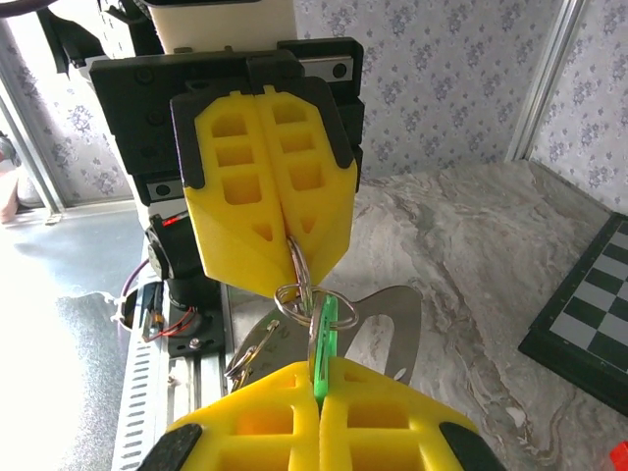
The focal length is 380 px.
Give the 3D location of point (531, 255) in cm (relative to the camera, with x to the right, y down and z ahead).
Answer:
(35.3, 3.2, 62.1)

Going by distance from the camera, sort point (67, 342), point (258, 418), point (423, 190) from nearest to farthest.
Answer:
point (258, 418) → point (67, 342) → point (423, 190)

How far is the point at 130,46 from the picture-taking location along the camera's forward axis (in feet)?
0.712

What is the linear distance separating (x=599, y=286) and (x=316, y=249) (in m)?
0.564

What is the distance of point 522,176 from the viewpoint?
82.9cm

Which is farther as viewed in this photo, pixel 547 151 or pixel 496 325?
pixel 547 151

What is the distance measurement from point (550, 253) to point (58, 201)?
0.876 m

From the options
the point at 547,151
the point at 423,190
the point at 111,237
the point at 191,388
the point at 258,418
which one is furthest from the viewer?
the point at 547,151

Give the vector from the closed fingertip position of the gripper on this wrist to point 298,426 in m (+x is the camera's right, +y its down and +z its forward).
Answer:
(-0.004, -0.004, -0.030)

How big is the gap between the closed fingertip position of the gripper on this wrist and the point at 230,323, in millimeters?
444

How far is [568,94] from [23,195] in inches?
43.62

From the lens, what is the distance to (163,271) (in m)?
0.452

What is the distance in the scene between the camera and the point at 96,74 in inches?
4.86

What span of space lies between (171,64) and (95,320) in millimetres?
492

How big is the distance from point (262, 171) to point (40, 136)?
0.730 m

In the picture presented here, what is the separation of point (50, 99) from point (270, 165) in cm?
70.0

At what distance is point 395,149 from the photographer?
2.800 feet

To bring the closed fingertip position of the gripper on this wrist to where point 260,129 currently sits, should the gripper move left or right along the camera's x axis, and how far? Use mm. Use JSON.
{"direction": "left", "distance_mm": 18}

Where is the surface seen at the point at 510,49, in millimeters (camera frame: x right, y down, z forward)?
(401, -383, 778)

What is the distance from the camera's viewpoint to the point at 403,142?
2.783ft

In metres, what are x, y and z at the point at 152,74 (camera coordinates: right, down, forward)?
(-0.055, -0.055, 0.128)

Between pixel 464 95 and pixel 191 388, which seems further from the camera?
pixel 464 95

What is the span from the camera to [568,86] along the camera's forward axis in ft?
2.602

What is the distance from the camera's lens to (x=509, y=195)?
0.764 meters

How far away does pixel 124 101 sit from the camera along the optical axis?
13.1 cm

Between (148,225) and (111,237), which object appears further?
(111,237)

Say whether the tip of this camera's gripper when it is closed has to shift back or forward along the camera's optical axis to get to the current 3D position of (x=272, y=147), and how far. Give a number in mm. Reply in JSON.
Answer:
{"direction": "forward", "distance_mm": 20}
